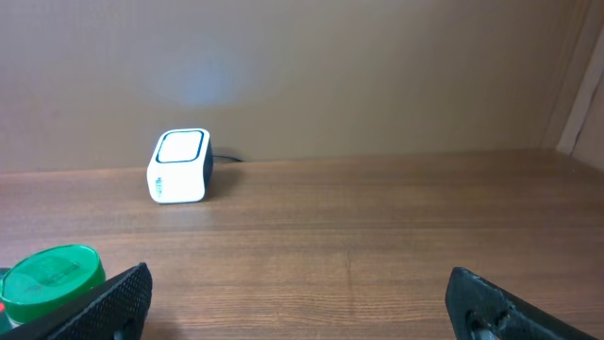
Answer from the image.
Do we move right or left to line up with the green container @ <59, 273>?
Left.
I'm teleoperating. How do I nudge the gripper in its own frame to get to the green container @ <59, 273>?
Left: 0.194 m / down: 0.107 m / forward: 0.115 m.
